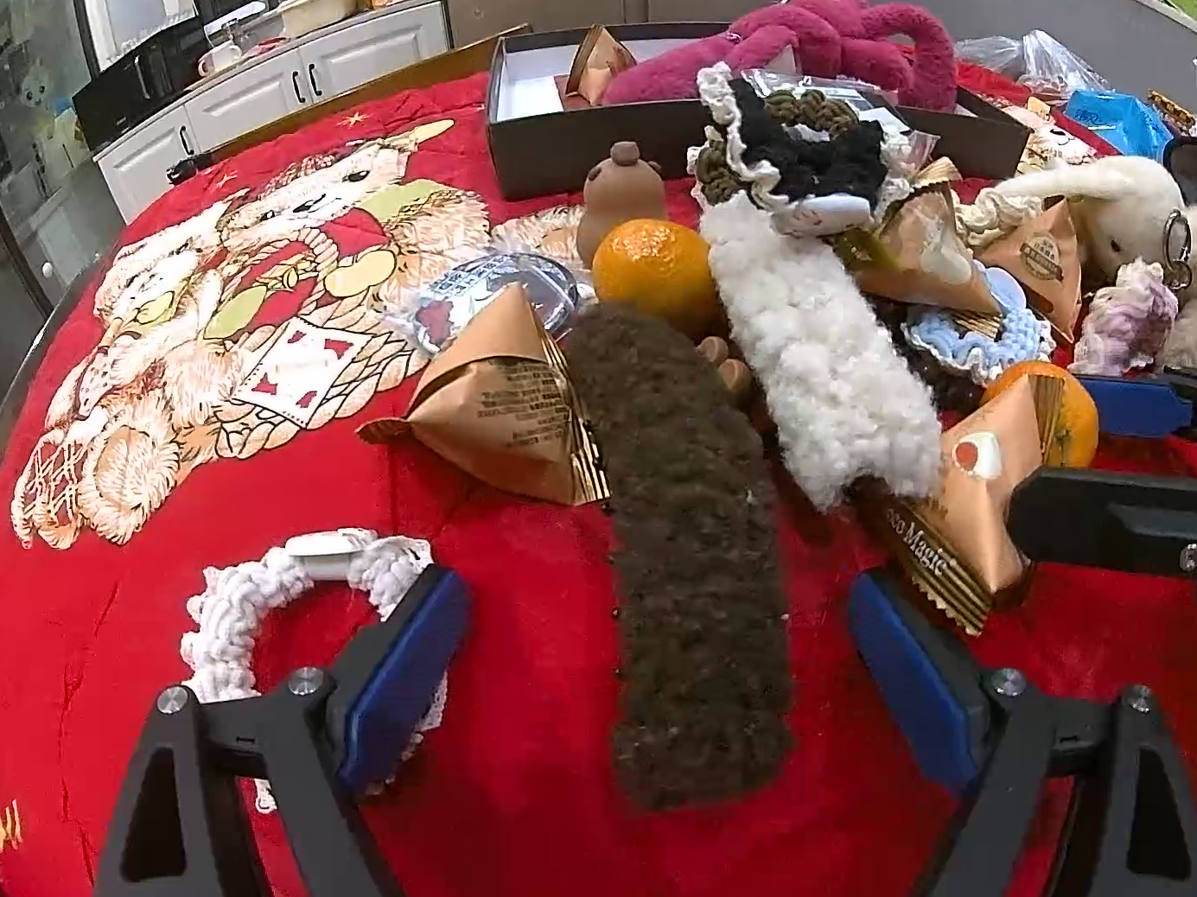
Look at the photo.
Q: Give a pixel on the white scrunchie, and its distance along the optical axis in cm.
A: (260, 602), 9.4 centimeters
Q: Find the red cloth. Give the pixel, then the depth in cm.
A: (511, 844), 7.7 centimeters
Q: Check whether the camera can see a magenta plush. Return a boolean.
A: True
